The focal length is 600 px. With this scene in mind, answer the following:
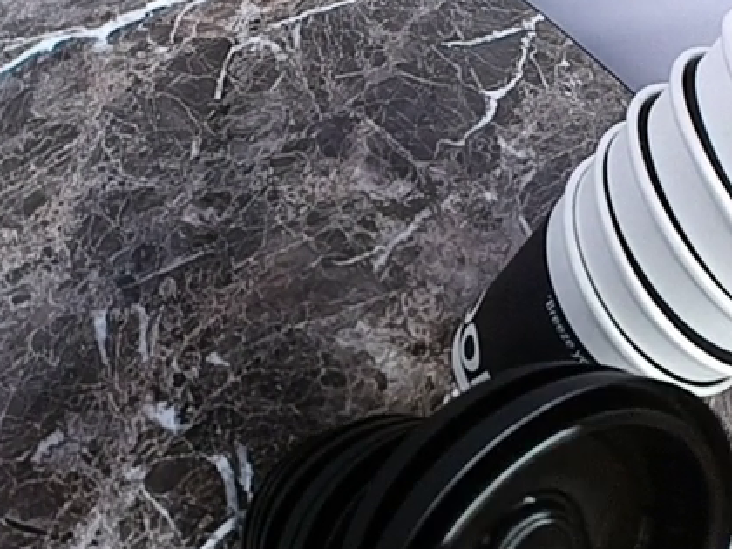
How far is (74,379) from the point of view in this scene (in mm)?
207

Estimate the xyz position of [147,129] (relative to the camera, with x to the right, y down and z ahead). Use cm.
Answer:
(-10.3, -6.9, 26.6)

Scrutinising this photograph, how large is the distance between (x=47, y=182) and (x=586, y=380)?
23.7 centimetres

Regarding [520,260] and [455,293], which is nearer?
[520,260]

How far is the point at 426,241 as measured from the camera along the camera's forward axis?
286 millimetres

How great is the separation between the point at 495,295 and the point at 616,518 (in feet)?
0.401

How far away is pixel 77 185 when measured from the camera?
24.2 centimetres

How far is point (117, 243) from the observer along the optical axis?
237 millimetres

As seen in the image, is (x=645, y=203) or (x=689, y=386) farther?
(x=689, y=386)

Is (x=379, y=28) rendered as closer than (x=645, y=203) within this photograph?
No

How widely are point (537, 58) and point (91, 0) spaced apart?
29.1 cm

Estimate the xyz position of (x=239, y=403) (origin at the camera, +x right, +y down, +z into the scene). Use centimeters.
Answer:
(-4.9, 5.0, 22.5)

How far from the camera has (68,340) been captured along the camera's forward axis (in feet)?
0.699

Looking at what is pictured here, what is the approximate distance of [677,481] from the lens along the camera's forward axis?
0.341ft

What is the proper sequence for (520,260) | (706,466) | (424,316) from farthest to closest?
(424,316) → (520,260) → (706,466)

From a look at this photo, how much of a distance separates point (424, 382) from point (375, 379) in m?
0.022

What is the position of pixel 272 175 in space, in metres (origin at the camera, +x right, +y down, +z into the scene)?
(-0.043, -0.047, 0.276)

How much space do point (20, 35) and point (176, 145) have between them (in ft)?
0.392

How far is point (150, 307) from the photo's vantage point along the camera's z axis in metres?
0.230

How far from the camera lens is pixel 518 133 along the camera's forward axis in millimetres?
344

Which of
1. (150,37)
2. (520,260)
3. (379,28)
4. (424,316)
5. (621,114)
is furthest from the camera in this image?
(621,114)

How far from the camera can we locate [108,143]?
25.6 centimetres

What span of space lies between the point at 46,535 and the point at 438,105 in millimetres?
289
